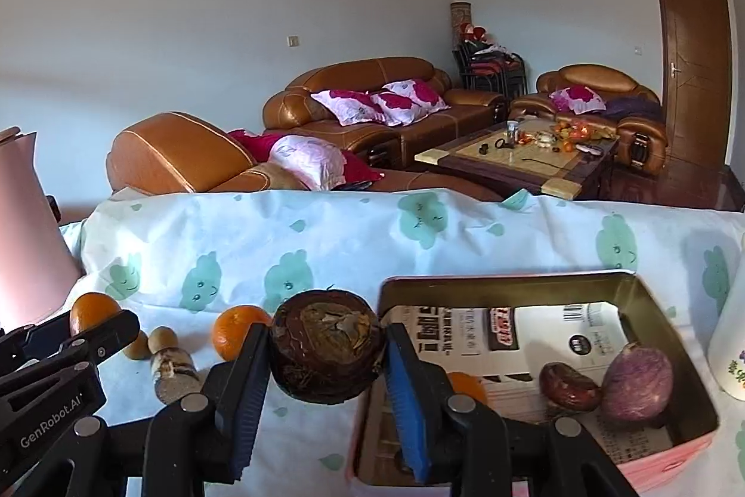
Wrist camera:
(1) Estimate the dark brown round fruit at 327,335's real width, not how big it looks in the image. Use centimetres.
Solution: Roughly 3.3 cm.
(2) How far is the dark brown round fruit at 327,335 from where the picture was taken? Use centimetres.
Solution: Roughly 10.6 cm.
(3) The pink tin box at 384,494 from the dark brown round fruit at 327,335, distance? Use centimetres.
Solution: Roughly 7.8 cm.
